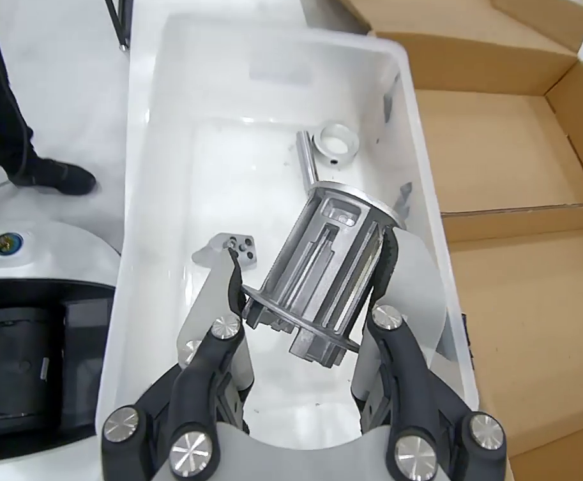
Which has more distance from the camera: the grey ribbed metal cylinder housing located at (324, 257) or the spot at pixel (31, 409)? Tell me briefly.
The spot at pixel (31, 409) is further away.
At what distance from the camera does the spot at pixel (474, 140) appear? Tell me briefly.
Depth: 36.5 cm.
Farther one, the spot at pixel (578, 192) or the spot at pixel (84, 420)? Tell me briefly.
That's the spot at pixel (84, 420).
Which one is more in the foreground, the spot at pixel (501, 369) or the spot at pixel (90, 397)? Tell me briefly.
The spot at pixel (501, 369) is nearer the lens.
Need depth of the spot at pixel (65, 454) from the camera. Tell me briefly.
About 47.0 cm from the camera.
